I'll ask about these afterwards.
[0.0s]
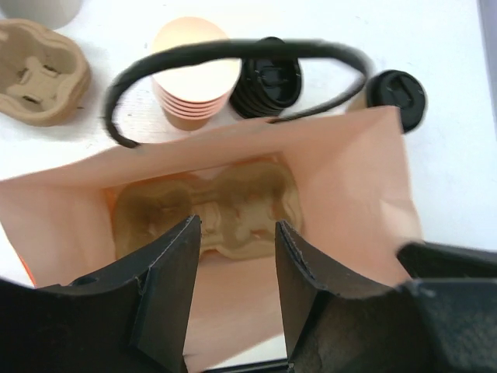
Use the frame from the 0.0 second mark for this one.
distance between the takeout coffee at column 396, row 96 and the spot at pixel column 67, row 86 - 396 mm
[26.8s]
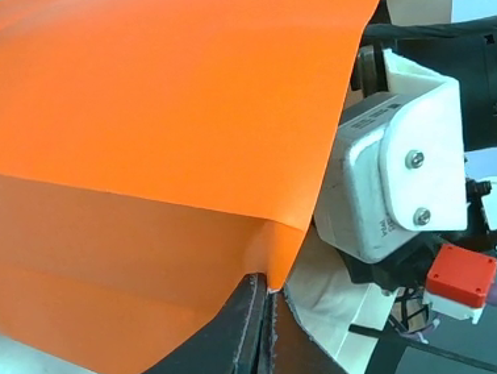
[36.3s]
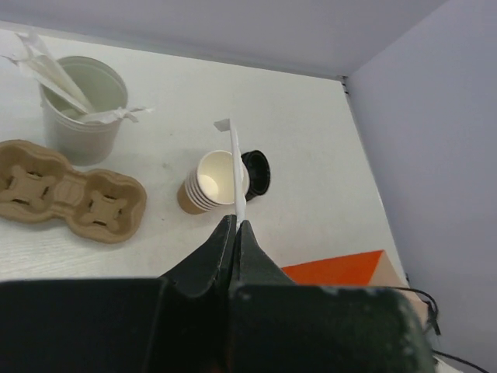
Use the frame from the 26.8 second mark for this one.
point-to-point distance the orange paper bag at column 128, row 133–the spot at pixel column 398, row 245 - 91 mm
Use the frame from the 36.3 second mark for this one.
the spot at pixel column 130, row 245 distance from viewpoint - 515 mm
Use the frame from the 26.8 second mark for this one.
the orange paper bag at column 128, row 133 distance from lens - 165 mm
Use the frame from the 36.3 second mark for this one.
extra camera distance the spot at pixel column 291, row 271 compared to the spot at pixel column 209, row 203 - 115 mm
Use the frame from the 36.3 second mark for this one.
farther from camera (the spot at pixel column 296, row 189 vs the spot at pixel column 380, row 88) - the spot at pixel column 380, row 88
